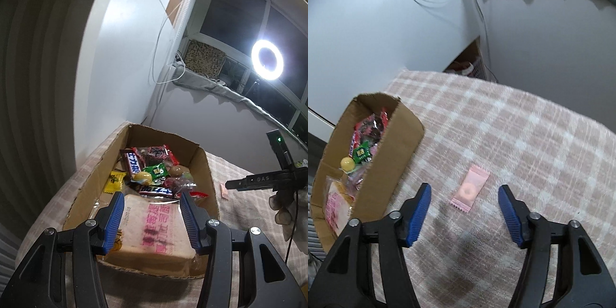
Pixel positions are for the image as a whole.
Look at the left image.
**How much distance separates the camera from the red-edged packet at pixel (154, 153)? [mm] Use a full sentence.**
The red-edged packet at pixel (154, 153) appears at a camera distance of 277 mm.

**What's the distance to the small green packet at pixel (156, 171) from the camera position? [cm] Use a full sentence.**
Looking through the camera, the small green packet at pixel (156, 171) is about 25.2 cm away.

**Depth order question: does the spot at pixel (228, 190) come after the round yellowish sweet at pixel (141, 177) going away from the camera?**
yes

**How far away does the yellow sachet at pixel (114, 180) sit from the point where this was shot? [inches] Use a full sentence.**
In camera coordinates, the yellow sachet at pixel (114, 180) has a depth of 9.1 in.

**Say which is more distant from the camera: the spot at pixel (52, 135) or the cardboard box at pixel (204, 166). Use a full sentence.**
Measured from the camera, the farther of the spot at pixel (52, 135) and the cardboard box at pixel (204, 166) is the cardboard box at pixel (204, 166).

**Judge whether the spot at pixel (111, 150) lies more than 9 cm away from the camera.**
yes

